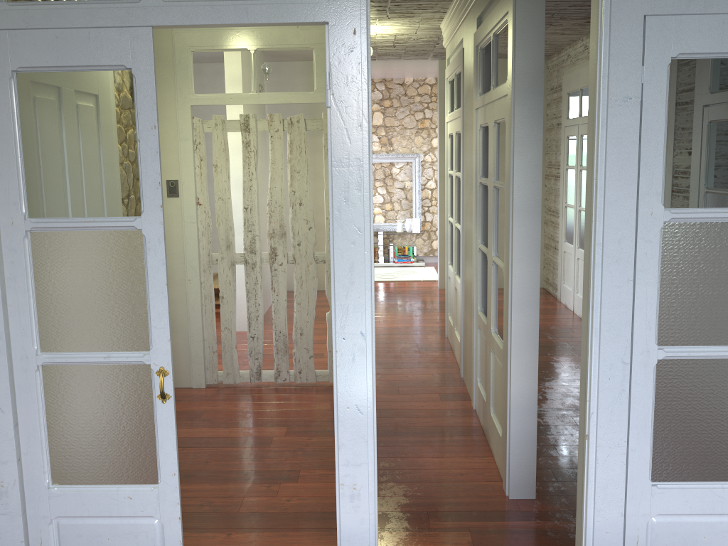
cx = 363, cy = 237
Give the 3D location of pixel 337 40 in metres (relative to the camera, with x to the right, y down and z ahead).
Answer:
(-0.08, -0.58, 1.84)

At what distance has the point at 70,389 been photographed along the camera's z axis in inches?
79.7

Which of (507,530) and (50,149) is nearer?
(50,149)

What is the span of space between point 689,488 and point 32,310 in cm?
217

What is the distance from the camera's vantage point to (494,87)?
3628 millimetres

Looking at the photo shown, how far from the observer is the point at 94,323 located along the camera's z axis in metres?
2.00

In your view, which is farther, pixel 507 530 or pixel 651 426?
pixel 507 530

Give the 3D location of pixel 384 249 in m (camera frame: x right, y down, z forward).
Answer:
(0.35, 0.19, 10.43)

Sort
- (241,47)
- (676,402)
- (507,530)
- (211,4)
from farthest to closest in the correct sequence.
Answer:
1. (241,47)
2. (507,530)
3. (676,402)
4. (211,4)

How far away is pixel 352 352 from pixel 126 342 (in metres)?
0.72

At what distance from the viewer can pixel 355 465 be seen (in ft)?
6.59

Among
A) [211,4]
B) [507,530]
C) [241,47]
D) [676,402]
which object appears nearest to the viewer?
[211,4]

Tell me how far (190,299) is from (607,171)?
369 centimetres

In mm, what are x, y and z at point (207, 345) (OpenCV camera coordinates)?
(-1226, 843, 4945)

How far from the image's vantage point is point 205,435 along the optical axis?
13.5 ft

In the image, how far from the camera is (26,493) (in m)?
2.06

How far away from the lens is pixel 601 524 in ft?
6.62

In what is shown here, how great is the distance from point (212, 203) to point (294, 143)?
3927 millimetres

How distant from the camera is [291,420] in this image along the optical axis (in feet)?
14.1

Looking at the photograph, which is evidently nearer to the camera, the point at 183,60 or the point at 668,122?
the point at 668,122

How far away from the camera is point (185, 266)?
4.83m

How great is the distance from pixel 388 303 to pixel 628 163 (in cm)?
587

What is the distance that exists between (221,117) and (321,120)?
2.46 feet
